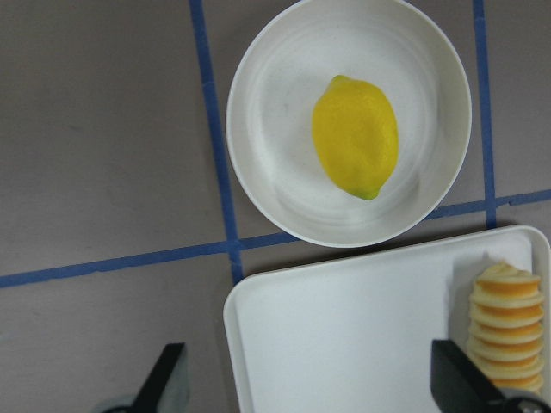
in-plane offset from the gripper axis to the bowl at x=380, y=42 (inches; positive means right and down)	[3, -7]
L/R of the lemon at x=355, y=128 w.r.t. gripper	right
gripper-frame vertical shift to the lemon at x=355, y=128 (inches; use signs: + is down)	-4
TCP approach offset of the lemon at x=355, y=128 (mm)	131
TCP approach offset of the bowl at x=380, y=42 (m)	0.19
